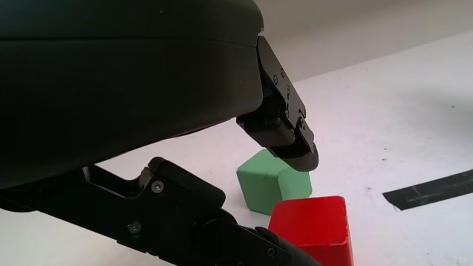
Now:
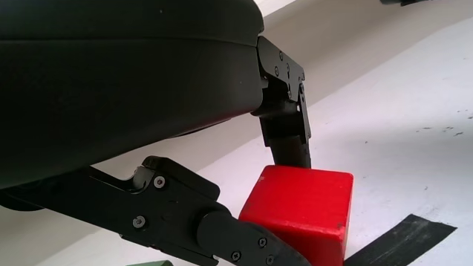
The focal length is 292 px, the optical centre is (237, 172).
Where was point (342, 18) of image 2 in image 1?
out of view
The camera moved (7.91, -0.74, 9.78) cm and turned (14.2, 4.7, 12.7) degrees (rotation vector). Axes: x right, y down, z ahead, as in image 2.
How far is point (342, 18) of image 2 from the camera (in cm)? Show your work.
In image 1: out of view, so can't triangulate
Depth ≈ 56.5 cm
